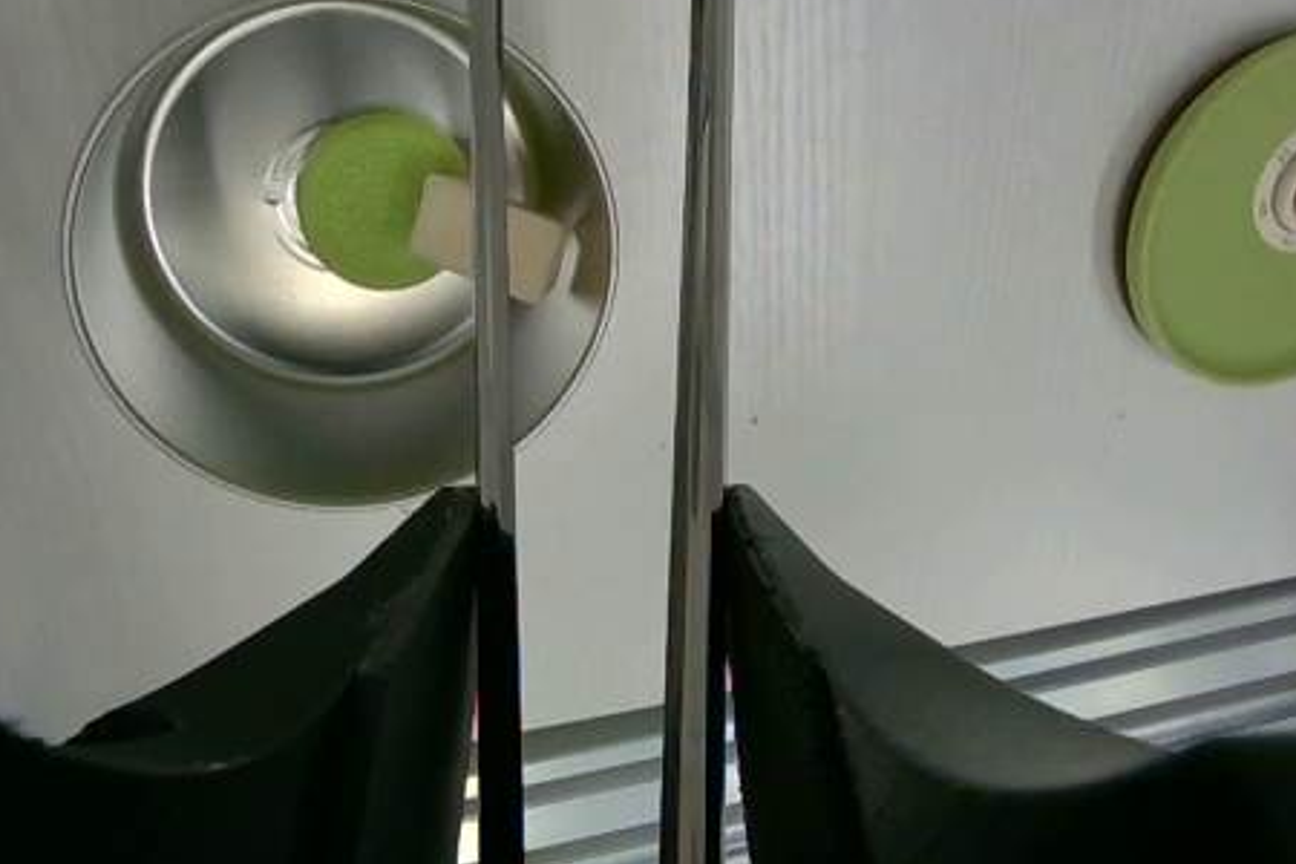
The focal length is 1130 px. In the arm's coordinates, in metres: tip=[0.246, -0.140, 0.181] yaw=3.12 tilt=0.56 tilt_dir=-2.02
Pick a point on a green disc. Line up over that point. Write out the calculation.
Green disc: pixel (1294, 203)
Going straight down, the gripper lands at: (453, 243)
Error right in the picture ≈ 0.269 m
Error up in the picture ≈ -0.009 m (measured parallel to the ground, though from here the point appears above the landing spot)
Picture right, in the arm's axes = (cos(yaw), sin(yaw)) = (cos(3.12), sin(3.12)) = (-1.000, 0.022)
Picture up, in the arm's axes = (-sin(yaw), cos(yaw)) = (-0.022, -1.000)
Move = error right × picture right + error up × picture up = 0.269 × (-1.000, 0.022) + (-0.009) × (-0.022, -1.000) = (-0.269, 0.015) m
Goal = tip + move = (0.246, -0.140) + (-0.269, 0.015) = (-0.023, -0.125) m
Distance to move = √((-0.269)² + 0.015²) = 0.269 m
Already lined up (within 0.02 m)? 0.269 ≥ 0.02, so no
